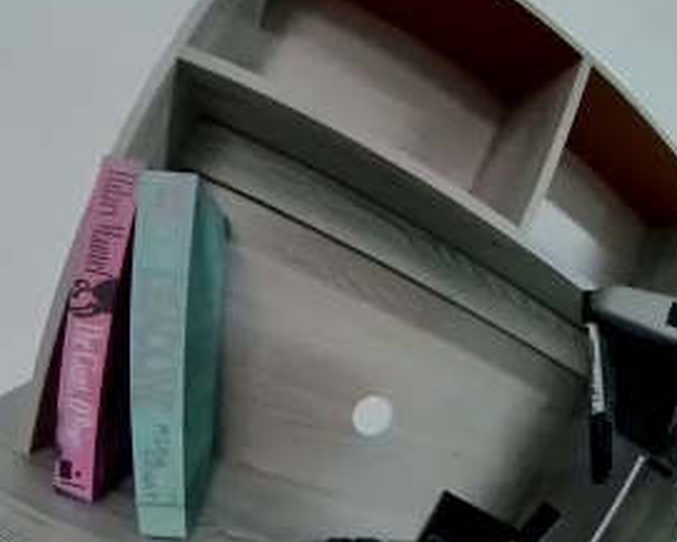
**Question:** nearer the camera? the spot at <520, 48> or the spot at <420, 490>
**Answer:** spot at <520, 48>

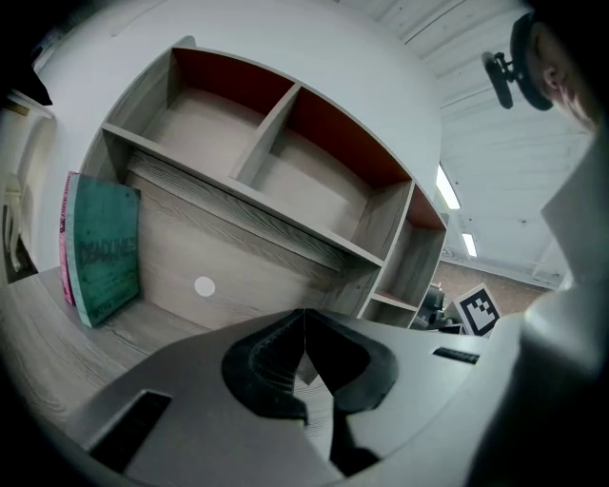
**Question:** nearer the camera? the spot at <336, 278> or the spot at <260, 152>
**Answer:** spot at <260, 152>

